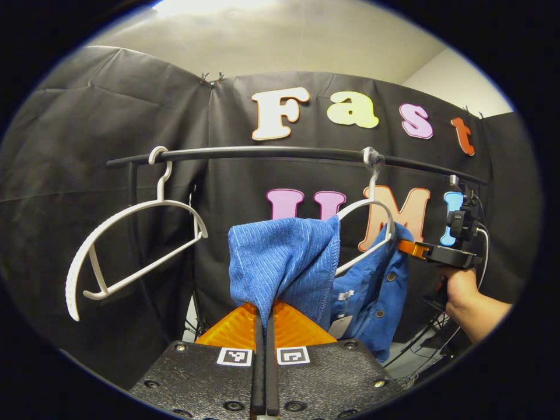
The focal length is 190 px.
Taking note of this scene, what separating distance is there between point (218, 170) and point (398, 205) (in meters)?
0.770

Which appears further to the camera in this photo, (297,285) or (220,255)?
(220,255)

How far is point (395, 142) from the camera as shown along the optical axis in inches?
25.90

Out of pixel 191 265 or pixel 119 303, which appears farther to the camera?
pixel 191 265

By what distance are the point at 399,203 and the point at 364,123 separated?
0.414 meters

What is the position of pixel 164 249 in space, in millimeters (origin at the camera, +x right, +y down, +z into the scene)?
(-393, 153, 539)

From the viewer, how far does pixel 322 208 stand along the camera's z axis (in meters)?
0.708

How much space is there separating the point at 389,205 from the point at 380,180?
0.388ft

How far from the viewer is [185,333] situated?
2.684ft

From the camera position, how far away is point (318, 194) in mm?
708

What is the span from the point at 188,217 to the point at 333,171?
60.6cm

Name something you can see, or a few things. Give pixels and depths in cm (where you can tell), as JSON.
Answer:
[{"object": "blue garment", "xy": [287, 262]}, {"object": "black rail", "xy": [293, 153], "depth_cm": 23.1}, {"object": "empty hanger", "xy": [124, 245]}]

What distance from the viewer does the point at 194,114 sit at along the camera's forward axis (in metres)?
0.682

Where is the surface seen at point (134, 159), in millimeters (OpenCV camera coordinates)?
(-206, -85, 199)

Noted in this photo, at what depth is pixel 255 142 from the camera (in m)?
0.748

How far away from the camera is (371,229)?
2.180ft

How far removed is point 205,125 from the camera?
740mm

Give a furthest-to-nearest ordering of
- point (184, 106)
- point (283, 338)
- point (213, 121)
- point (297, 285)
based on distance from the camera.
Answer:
point (213, 121), point (184, 106), point (297, 285), point (283, 338)
